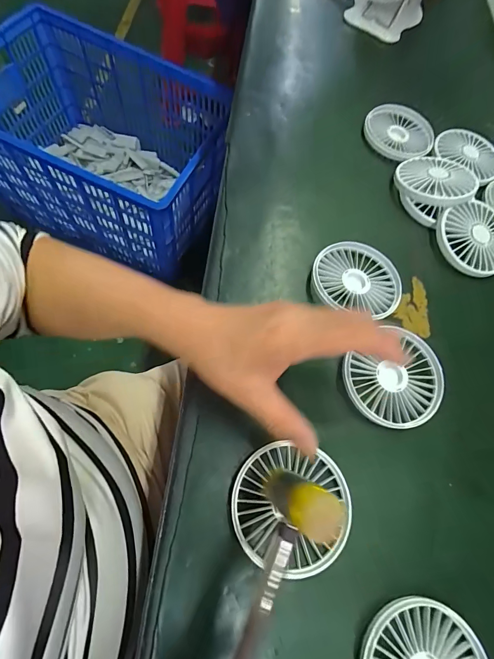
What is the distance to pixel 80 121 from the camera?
3.727 ft

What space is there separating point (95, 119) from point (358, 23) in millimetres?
1031

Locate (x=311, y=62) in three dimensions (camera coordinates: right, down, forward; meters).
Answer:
(0.094, -0.391, 0.484)

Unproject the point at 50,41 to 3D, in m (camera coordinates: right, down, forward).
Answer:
(-0.551, -0.810, 0.930)

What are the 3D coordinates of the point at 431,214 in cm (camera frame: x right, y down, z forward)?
(20.9, -13.0, 37.5)

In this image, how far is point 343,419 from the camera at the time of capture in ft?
0.976

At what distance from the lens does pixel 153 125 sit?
1.202 metres

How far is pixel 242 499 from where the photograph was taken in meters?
0.249

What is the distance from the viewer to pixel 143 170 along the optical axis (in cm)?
116.9

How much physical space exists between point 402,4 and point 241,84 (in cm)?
31.5

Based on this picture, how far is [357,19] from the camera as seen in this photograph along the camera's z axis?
1.721 feet

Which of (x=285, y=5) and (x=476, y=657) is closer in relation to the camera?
(x=476, y=657)

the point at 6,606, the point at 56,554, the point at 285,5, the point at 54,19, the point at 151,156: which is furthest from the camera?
the point at 151,156

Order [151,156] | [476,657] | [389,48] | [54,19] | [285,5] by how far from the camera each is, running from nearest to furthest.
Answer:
1. [476,657]
2. [285,5]
3. [389,48]
4. [54,19]
5. [151,156]

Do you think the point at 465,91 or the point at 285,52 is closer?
the point at 285,52

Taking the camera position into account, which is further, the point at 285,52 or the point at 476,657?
the point at 285,52

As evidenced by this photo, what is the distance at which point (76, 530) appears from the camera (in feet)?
0.715

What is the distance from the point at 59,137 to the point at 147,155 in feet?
0.959

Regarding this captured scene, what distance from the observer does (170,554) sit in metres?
0.236

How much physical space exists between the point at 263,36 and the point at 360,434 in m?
0.539

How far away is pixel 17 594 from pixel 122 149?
1290mm

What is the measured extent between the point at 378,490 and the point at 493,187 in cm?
39.1

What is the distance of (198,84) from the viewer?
37.60 inches
